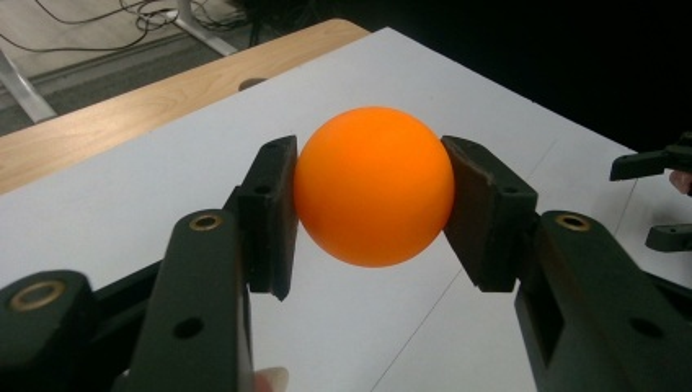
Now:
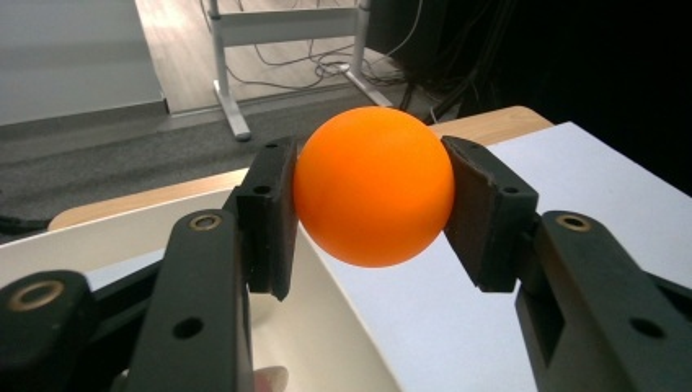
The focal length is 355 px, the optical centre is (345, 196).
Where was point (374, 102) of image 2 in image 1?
[217, 51]
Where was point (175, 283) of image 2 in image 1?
on the gripper
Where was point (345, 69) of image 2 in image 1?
[173, 17]
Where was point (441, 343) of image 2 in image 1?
hidden
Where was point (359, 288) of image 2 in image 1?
hidden
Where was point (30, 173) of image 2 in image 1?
out of view
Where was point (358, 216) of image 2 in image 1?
moved
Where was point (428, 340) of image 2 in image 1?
hidden
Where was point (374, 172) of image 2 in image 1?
moved
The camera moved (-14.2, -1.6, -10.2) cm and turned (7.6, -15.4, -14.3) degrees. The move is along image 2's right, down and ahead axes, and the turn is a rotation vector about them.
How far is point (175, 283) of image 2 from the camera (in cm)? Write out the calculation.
Same point in image 1: it moves with the camera, so can't triangulate
Estimated depth ≈ 5.9 cm
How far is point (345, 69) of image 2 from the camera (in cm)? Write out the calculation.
Same point in image 1: (173, 17)
Lens distortion: small
With the camera's turn undone = (173, 17) rotated by (-7.6, 15.4, 14.3) degrees = (322, 62)
Parallax in x = 322 - 345 = -23 px
Pixels from centre = 322 - 345 = -23 px
Depth = (focal length · move right - pixels from centre · move ahead) / parallax = (355 · (-14.2) - (-23) · (-10.2)) / (-23) = (-5041 - 234.6) / (-23) = -5275.6 / (-23) = 229.4 cm
